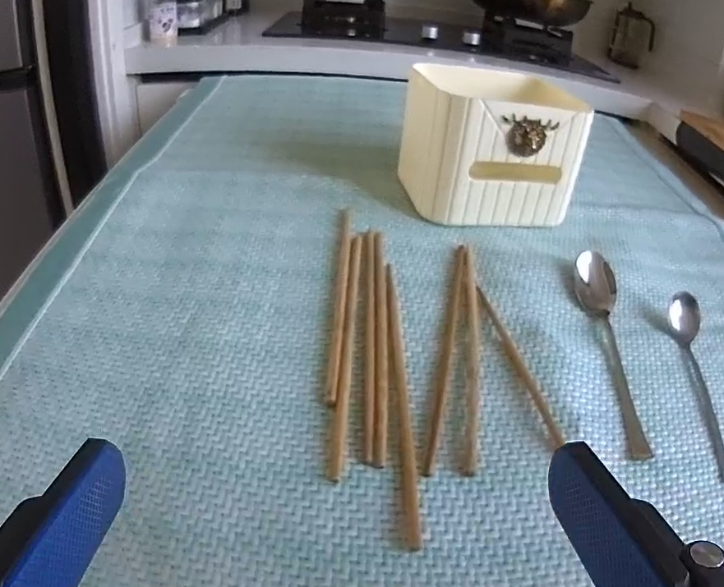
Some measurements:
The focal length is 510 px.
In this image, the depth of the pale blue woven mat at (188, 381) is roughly 11.7in.
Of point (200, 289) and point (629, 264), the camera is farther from point (629, 264).
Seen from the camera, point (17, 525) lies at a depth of 2.7in.
